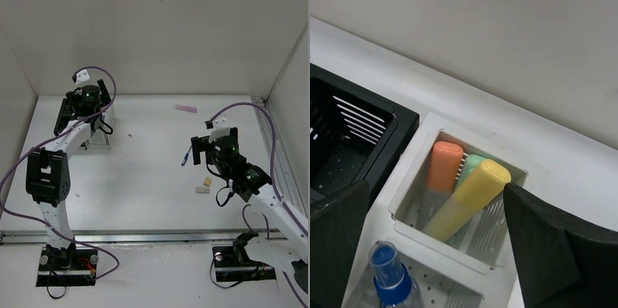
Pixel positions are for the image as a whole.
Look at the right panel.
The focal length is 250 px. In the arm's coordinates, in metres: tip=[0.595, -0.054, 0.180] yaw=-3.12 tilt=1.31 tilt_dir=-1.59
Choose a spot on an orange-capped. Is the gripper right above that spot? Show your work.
Orange-capped: pixel (445, 165)
Where the gripper would land: (423, 212)
Error right in the image: about 0.013 m
Error up in the image: about 0.028 m
Image right, in the arm's axes = (cos(yaw), sin(yaw)) = (cos(-3.12), sin(-3.12)) = (-1.000, -0.022)
Image up, in the arm's axes = (-sin(yaw), cos(yaw)) = (0.022, -1.000)
Move = error right * image right + error up * image up = 0.013 * (-1.000, -0.022) + 0.028 * (0.022, -1.000) = (-0.012, -0.028) m
Goal = tip + move = (0.595, -0.054) + (-0.012, -0.028) = (0.583, -0.082) m
Distance to move = sqrt((-0.012)^2 + (-0.028)^2) = 0.030 m
Lined up (within 0.02 m)? 0.030 >= 0.02, so no
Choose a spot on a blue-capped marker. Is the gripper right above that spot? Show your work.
Blue-capped marker: pixel (390, 273)
Where the gripper would land: (423, 212)
Error right in the image: about -0.022 m
Error up in the image: about -0.048 m
Image right, in the arm's axes = (cos(yaw), sin(yaw)) = (cos(-3.12), sin(-3.12)) = (-1.000, -0.022)
Image up, in the arm's axes = (-sin(yaw), cos(yaw)) = (0.022, -1.000)
Move = error right * image right + error up * image up = -0.022 * (-1.000, -0.022) + (-0.048) * (0.022, -1.000) = (0.021, 0.048) m
Goal = tip + move = (0.595, -0.054) + (0.021, 0.048) = (0.616, -0.006) m
Distance to move = sqrt(0.021^2 + 0.048^2) = 0.052 m
Lined up (within 0.02 m)? 0.052 >= 0.02, so no
